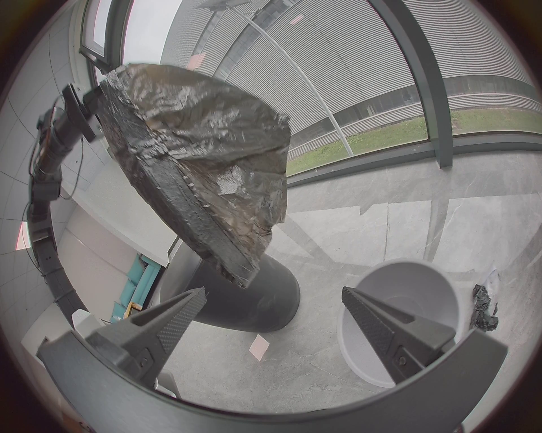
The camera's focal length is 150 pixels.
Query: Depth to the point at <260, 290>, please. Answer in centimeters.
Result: 40.2 centimeters
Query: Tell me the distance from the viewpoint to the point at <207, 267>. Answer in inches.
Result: 12.5 inches
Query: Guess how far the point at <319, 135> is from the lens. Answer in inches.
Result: 28.9 inches
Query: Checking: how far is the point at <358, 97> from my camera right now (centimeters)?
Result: 48.5 centimeters
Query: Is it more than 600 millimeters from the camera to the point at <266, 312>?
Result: no
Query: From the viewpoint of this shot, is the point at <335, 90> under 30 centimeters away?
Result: no
